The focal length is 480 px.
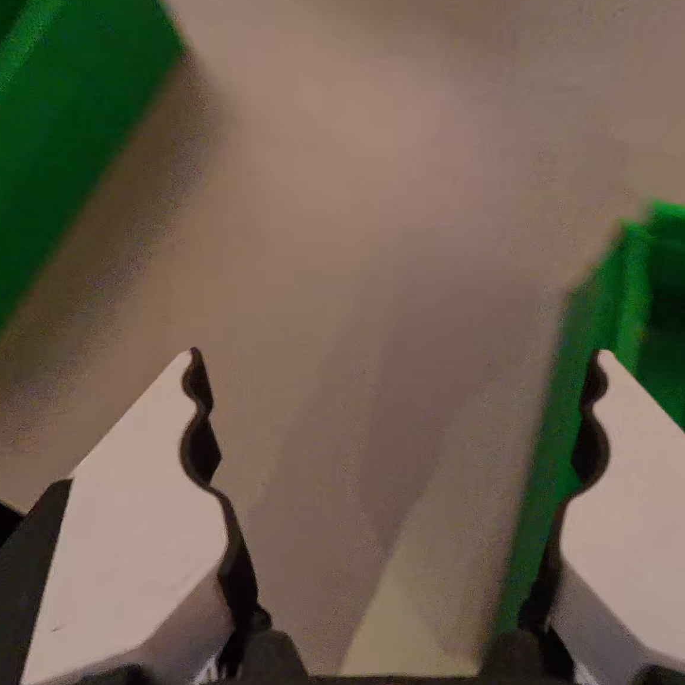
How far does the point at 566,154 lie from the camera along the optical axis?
316 mm

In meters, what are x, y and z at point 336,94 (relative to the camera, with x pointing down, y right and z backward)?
(-0.163, 0.000, -0.338)

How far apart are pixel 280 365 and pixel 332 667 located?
0.21 m

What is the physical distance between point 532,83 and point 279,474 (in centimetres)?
31.3

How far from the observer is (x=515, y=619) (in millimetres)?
251

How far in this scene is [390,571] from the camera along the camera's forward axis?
313mm

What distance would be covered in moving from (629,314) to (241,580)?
7.25 inches

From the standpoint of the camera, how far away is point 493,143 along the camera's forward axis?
32.3cm

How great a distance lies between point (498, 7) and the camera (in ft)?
1.07

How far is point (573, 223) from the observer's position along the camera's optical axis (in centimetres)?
31.2

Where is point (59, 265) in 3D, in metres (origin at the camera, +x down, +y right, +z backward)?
(-0.049, -0.188, -0.356)

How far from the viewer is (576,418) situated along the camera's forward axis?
0.22 meters

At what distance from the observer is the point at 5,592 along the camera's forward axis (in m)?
0.07

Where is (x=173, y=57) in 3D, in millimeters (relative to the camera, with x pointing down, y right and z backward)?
(-183, -106, -347)

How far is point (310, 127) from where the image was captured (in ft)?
1.11
